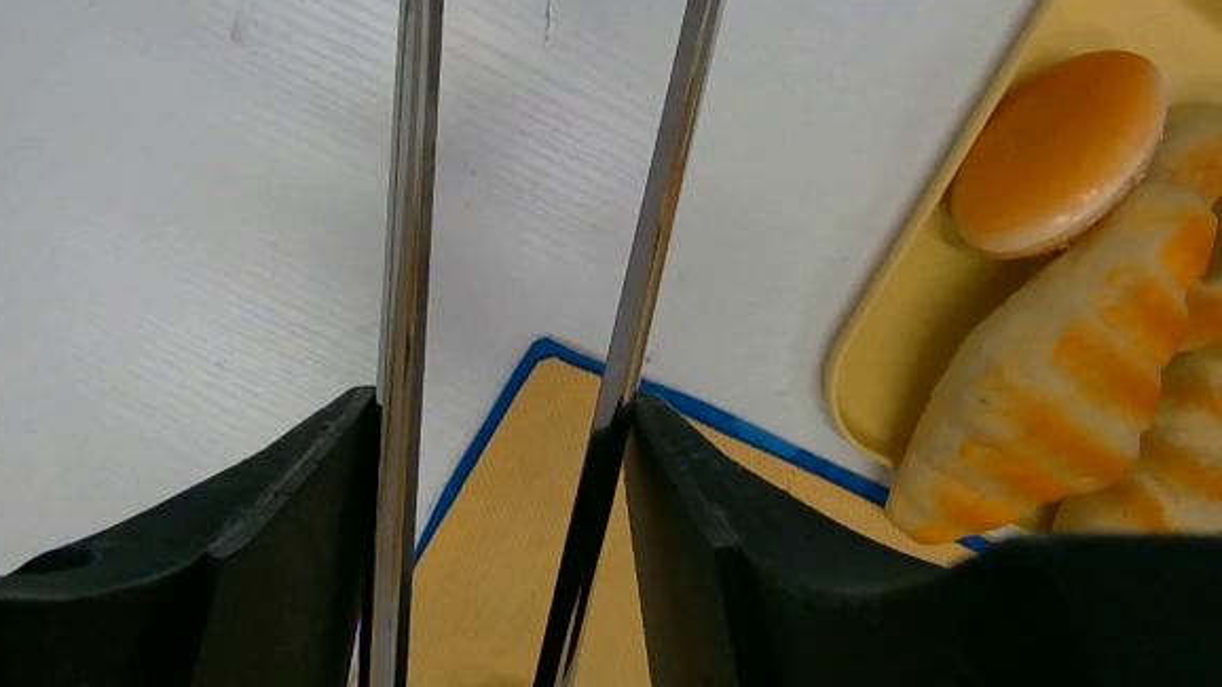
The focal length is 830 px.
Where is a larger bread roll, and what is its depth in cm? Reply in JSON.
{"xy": [1045, 398], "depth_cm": 27.7}
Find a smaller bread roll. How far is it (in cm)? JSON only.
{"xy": [1068, 140], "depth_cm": 28.4}
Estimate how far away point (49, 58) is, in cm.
28.0
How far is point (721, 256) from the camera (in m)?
0.322
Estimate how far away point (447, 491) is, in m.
0.328
